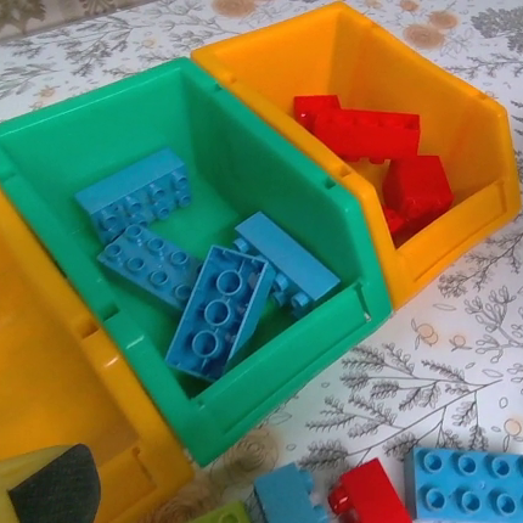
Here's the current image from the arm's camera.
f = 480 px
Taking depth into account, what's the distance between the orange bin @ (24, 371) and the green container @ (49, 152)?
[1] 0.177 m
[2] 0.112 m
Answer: [2]
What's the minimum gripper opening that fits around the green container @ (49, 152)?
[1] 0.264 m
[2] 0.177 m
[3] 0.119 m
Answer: [3]
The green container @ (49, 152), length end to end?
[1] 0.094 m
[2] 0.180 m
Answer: [2]
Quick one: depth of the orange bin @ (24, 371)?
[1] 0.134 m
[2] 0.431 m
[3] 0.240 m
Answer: [3]
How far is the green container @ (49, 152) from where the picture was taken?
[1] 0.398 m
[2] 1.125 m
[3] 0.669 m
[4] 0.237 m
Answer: [4]
